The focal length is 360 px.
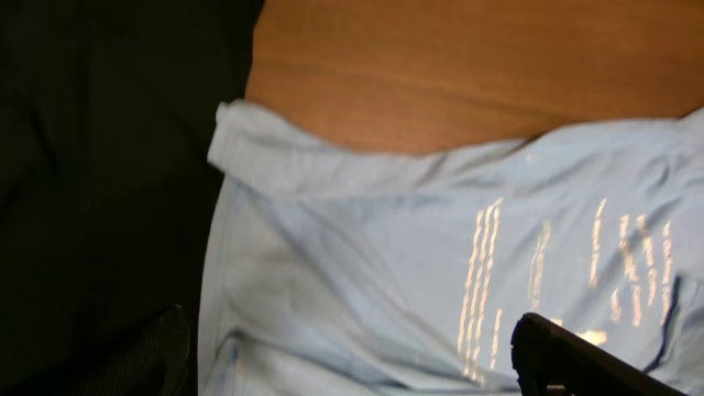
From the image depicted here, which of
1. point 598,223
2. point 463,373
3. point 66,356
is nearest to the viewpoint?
point 66,356

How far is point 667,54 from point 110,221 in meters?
0.554

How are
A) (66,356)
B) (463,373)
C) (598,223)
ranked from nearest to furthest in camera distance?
1. (66,356)
2. (463,373)
3. (598,223)

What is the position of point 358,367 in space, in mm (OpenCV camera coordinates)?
(4, 145, 307)

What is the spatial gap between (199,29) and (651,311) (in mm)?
501

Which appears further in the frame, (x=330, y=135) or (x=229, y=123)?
(x=330, y=135)

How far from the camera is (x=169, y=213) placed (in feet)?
0.881

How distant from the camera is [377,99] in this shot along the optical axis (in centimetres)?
32.0

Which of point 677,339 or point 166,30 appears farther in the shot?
point 677,339

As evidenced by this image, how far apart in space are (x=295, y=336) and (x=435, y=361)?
0.128 metres

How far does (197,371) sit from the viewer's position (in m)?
0.262

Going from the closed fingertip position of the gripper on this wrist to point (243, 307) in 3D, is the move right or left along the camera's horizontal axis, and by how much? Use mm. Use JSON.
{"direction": "left", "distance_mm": 84}

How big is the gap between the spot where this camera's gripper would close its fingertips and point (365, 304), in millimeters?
223

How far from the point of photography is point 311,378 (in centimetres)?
28.6

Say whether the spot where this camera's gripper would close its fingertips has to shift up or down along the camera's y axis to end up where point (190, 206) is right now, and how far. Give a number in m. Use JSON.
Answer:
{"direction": "up", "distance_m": 0.028}

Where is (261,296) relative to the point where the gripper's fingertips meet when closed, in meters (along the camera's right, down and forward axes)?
(-0.072, 0.044, 0.188)

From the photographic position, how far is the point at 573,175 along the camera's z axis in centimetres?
35.2

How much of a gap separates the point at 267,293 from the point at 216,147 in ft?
0.398

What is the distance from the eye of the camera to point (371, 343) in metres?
0.311

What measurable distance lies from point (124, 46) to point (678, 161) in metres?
0.531

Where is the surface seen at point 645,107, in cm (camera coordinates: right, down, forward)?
(30.7, -9.6, 37.1)

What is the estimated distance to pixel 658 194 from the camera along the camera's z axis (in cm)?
37.0

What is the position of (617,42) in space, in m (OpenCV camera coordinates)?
(0.275, -0.163, 0.369)

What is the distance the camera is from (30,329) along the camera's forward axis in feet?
0.799

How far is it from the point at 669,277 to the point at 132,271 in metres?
0.503

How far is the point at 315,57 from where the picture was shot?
0.311m

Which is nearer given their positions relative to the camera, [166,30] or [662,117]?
[166,30]
